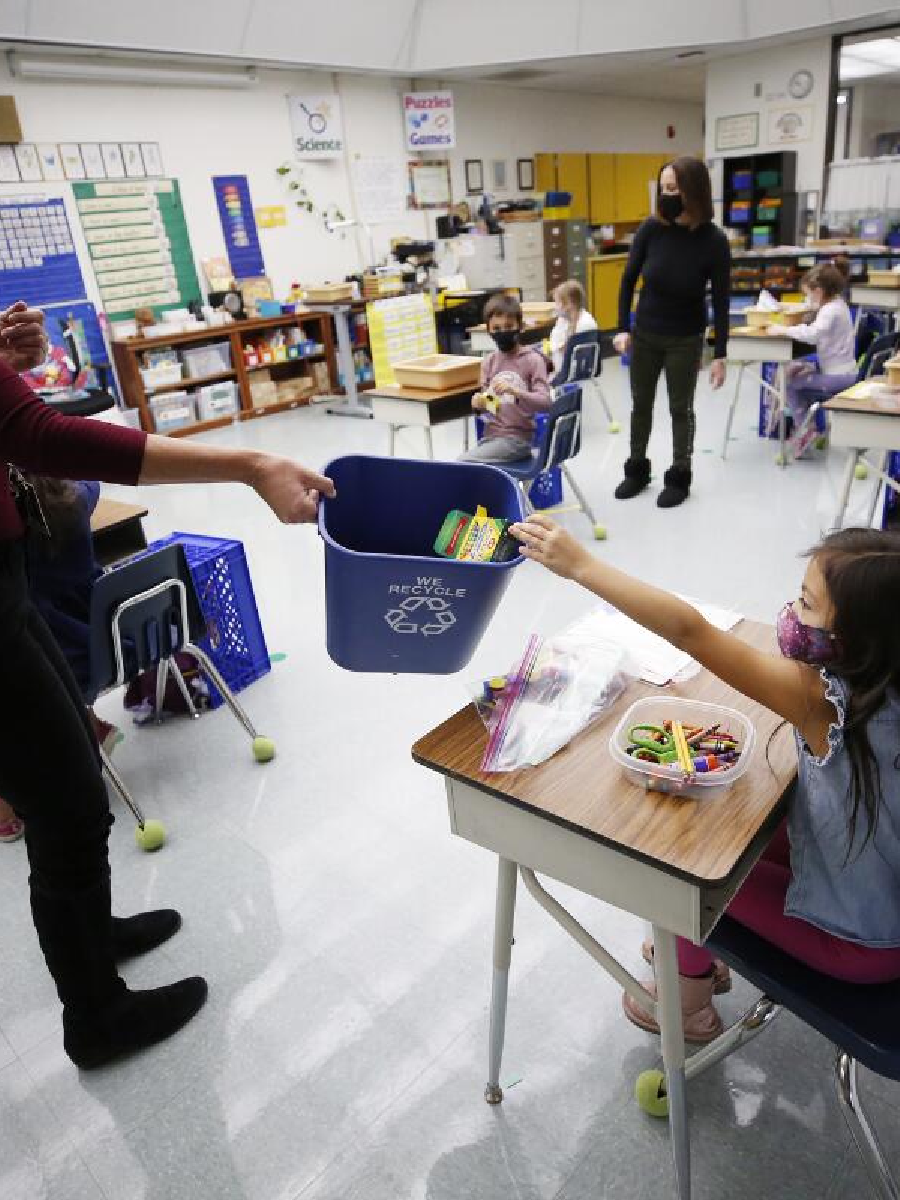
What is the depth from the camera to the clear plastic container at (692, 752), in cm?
125.3
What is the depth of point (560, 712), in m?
1.369
